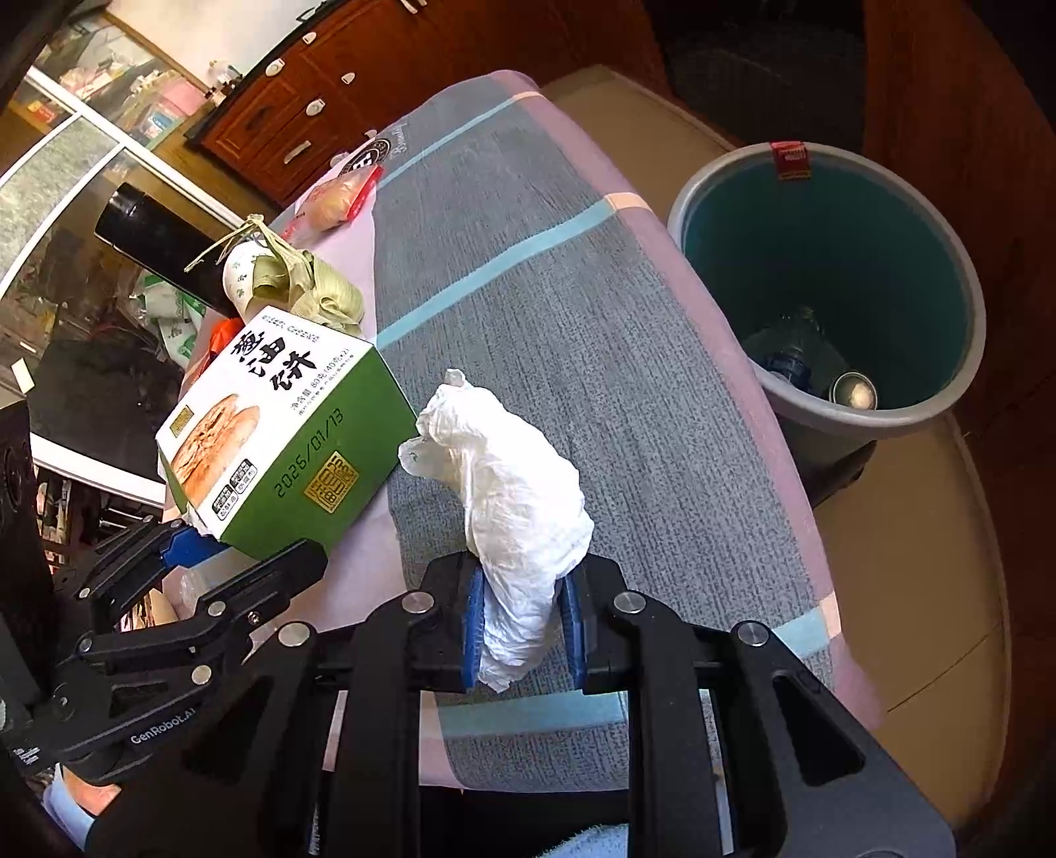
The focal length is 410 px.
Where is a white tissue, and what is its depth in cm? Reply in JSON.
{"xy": [529, 528], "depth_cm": 8.5}
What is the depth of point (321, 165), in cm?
107.9
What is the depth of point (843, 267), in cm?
26.9
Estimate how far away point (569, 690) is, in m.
0.125
